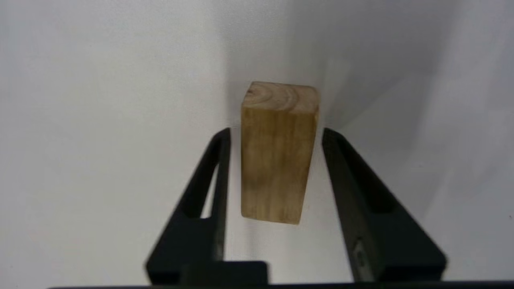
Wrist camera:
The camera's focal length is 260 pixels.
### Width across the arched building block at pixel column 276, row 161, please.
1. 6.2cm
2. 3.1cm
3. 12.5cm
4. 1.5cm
2

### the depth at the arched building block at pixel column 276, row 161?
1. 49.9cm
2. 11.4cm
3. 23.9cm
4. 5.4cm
2

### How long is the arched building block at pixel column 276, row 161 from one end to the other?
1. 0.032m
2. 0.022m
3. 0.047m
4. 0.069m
4

